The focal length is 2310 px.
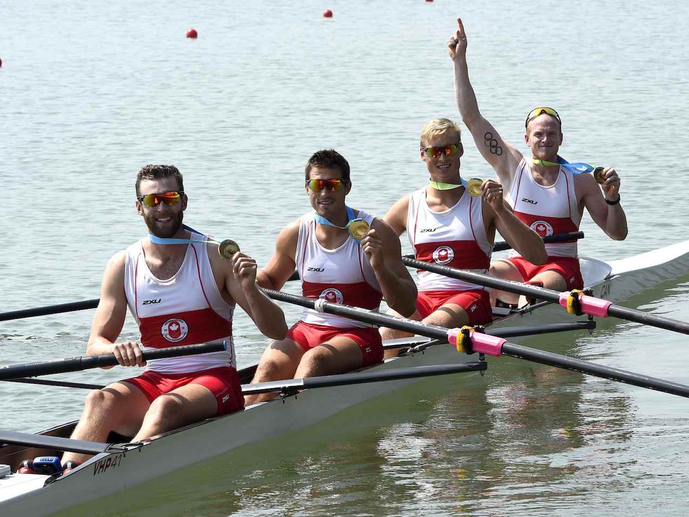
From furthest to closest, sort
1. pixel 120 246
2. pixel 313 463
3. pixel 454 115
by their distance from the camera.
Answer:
pixel 454 115 → pixel 120 246 → pixel 313 463

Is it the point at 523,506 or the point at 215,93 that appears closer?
the point at 523,506

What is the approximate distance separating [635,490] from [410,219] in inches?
151

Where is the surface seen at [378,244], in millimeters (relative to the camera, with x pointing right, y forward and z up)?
(185, 12781, 80)

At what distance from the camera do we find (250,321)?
1952 centimetres

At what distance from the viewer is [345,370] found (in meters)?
13.5

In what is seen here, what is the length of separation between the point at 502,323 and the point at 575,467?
11.1 feet

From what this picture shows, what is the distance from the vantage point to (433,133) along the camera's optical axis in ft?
48.2

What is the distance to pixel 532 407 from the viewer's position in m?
15.3

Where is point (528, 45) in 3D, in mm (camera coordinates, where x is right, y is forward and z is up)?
(4770, 60031, 5529)

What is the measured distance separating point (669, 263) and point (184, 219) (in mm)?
7180

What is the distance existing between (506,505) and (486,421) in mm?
2746

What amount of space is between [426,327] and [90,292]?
336 inches

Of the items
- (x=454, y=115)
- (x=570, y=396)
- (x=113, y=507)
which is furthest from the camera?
(x=454, y=115)

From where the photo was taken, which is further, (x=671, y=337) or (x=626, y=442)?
(x=671, y=337)

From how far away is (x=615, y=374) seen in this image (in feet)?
40.7

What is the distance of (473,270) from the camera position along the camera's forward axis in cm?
1555

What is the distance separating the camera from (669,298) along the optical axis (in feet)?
68.3

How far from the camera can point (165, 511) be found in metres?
11.7

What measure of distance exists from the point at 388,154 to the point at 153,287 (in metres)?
23.1

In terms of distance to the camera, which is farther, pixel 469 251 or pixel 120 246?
pixel 120 246

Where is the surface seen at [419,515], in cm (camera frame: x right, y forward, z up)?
(38, 1184, -131)

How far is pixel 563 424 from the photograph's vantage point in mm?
14516
